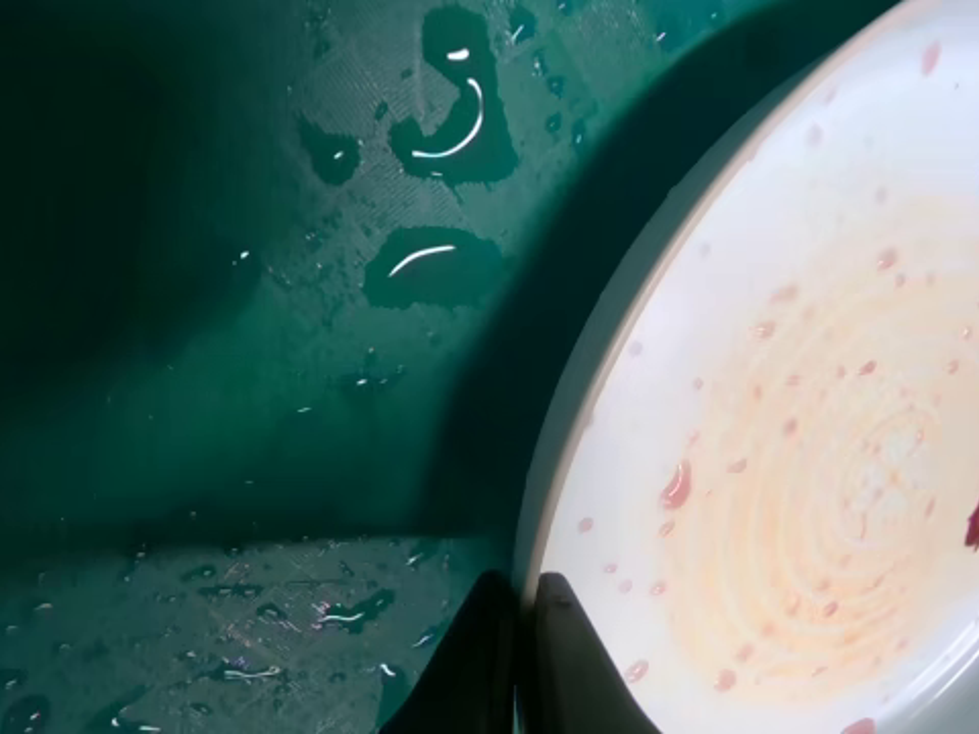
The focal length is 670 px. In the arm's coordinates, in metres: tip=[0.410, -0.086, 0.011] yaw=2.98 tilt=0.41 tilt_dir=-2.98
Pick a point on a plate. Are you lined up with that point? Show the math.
Plate: at (847, 506)
Spot straight below the gripper: (480, 546)
Error right in the image ≈ 0.078 m
Error up in the image ≈ -0.008 m, after correcting for the viewing angle (in raw pixels, the point is above the landing spot)
Image right, in the arm's axes = (cos(yaw), sin(yaw)) = (cos(2.98), sin(2.98)) = (-0.987, 0.161)
Image up, in the arm's axes = (-sin(yaw), cos(yaw)) = (-0.161, -0.987)
Move = error right * image right + error up * image up = 0.078 * (-0.987, 0.161) + (-0.008) * (-0.161, -0.987) = (-0.076, 0.020) m
Goal = tip + move = (0.410, -0.086) + (-0.076, 0.020) = (0.334, -0.066) m
Length of the move = sqrt((-0.076)^2 + 0.020^2) = 0.079 m
Lined up (within 0.02 m)? 0.079 >= 0.02, so no
